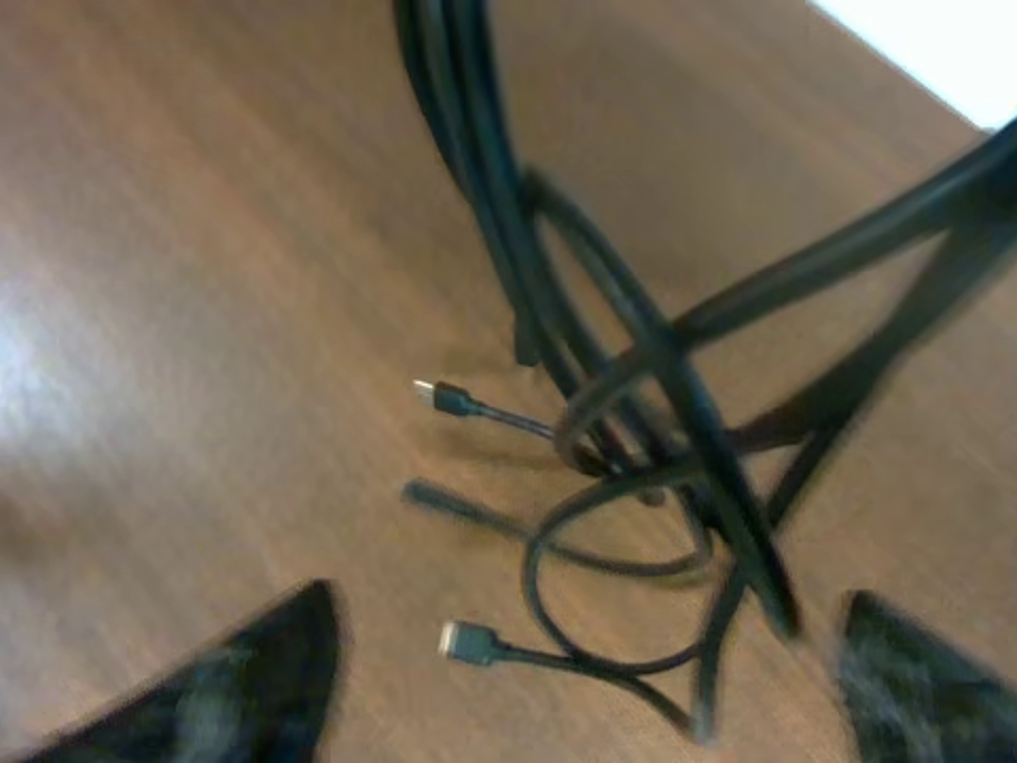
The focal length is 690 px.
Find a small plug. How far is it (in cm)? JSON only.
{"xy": [471, 645], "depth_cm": 35.3}
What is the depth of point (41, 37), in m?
0.480
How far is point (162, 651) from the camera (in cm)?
33.6
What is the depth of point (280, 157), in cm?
46.2
